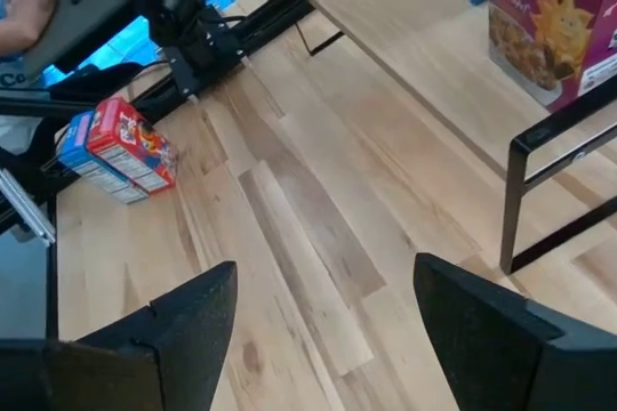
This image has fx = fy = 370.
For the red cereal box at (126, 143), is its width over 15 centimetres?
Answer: No.
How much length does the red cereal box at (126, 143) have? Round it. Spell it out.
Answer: Thirteen centimetres.
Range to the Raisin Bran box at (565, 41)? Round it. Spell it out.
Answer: Seventeen centimetres.
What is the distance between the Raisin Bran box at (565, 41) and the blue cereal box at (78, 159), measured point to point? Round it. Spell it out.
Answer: Fifty centimetres.
